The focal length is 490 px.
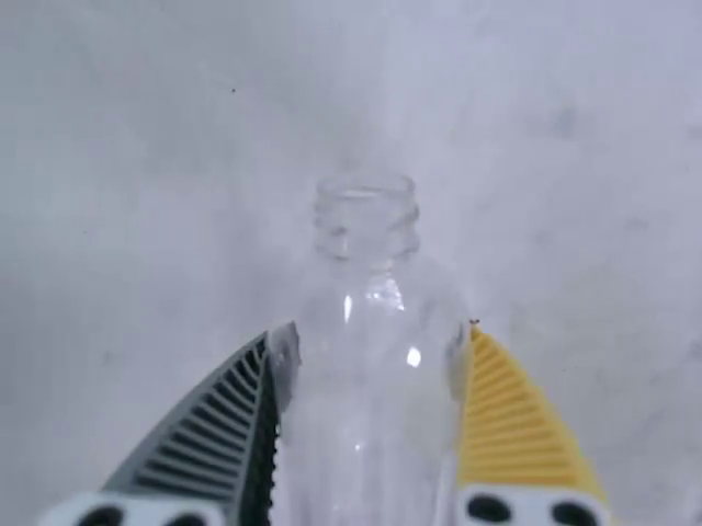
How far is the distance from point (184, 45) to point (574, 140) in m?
0.13

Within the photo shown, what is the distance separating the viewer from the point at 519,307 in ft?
0.57

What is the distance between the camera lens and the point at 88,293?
16.4cm

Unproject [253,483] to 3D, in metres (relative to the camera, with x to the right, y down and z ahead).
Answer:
(-0.017, 0.038, 0.087)

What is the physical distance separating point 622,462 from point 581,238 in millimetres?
91

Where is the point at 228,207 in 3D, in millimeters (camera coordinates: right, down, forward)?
(-40, -19, 160)

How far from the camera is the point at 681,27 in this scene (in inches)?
6.18

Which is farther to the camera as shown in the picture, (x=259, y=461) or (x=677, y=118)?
(x=677, y=118)

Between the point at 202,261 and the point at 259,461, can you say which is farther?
the point at 202,261

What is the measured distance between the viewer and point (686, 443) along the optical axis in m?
0.19

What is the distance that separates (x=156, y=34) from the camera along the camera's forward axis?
148mm

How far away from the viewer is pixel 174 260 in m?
0.16

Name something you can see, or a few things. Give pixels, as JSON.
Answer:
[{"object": "clear capless bottle", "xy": [368, 279]}]

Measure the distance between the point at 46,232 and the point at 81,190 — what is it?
0.02 meters

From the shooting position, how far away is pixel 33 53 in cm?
14.7

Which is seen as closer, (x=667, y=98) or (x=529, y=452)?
(x=529, y=452)

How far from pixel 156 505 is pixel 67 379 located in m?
0.12

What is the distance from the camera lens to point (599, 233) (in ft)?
0.56
